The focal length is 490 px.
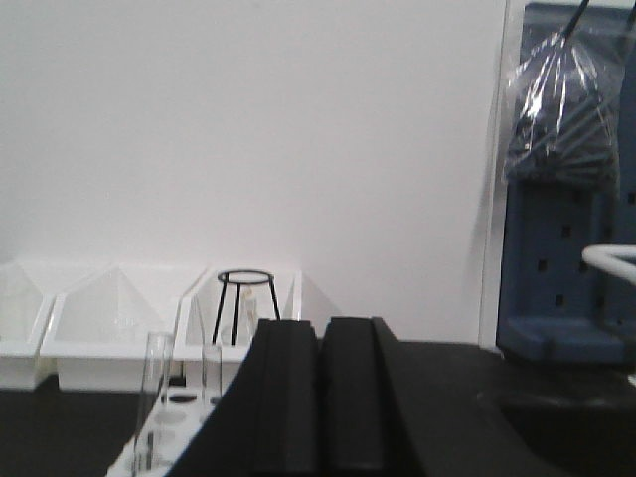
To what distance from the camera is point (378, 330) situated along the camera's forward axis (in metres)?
0.11

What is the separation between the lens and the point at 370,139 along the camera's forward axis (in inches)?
32.04

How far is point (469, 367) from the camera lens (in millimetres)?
753

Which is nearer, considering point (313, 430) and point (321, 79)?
point (313, 430)

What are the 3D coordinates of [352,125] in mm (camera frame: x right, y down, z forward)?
(56, -160, 809)

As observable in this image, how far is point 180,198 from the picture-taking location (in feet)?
2.67

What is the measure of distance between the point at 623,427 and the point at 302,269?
50.2 cm

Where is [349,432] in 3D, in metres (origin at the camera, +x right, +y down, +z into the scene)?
(0.005, 0.033, 0.079)

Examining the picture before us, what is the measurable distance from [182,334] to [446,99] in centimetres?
54.8

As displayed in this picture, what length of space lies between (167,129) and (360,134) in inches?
12.37

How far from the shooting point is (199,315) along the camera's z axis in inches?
27.19

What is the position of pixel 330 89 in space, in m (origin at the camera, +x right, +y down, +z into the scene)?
(0.020, -0.216, 0.800)

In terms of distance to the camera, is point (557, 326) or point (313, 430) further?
point (557, 326)

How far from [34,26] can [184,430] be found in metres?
0.70

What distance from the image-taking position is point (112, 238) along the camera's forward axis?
0.82m

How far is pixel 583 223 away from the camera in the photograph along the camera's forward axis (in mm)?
819

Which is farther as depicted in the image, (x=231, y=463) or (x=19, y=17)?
(x=19, y=17)

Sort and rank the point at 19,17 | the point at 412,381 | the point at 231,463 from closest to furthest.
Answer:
the point at 231,463
the point at 412,381
the point at 19,17

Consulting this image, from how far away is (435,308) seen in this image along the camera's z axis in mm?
854

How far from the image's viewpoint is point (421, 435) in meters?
0.07

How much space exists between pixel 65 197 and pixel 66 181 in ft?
0.09

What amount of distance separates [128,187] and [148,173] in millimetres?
40

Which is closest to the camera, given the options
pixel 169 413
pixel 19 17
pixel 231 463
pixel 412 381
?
pixel 231 463
